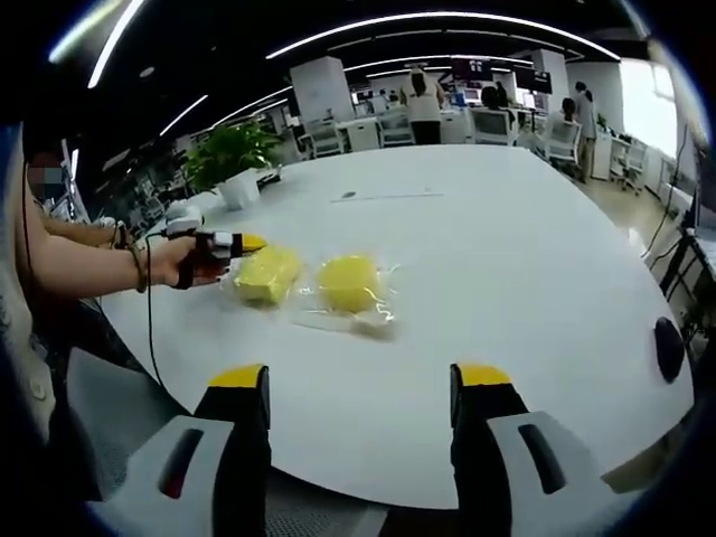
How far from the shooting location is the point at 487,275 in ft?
0.972

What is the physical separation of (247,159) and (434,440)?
848 millimetres

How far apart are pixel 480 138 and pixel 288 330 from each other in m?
2.677

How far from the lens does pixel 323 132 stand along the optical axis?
2979 mm

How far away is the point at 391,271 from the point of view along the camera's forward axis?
0.350 m

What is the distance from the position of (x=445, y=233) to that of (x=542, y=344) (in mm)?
252

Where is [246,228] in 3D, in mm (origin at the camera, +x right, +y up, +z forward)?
(-324, 102, 619)

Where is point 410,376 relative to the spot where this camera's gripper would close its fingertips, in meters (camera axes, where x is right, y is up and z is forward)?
(0.040, -0.058, 0.088)

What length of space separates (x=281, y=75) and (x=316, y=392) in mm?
6222

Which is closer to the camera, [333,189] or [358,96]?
[333,189]

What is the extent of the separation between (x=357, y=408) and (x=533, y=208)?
50.1cm

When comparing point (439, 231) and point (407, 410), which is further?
point (439, 231)

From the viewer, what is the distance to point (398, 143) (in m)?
2.874

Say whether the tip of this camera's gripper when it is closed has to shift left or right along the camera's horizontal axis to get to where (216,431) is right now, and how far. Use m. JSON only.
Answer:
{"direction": "left", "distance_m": 0.057}

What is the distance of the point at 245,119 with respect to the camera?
14.275 ft

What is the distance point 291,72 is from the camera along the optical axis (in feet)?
13.010

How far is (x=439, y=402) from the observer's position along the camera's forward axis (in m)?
0.186

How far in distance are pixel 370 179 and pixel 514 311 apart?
0.583 meters

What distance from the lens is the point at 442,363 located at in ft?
0.717

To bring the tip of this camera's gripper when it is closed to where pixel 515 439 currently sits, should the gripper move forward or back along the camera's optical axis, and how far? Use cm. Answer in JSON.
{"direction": "back", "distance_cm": 8.5}

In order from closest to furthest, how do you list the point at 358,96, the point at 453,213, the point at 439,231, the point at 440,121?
the point at 439,231 → the point at 453,213 → the point at 440,121 → the point at 358,96

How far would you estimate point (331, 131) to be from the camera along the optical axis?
2.942 m

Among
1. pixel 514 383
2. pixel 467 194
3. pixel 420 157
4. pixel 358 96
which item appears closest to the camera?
pixel 514 383

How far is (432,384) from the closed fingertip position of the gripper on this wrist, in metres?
0.115

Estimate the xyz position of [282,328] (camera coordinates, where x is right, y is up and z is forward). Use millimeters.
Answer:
(-106, -88, 304)

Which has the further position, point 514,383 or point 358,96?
point 358,96

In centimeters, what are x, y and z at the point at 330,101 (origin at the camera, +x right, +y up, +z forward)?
(-67.2, 377.7, 449.4)
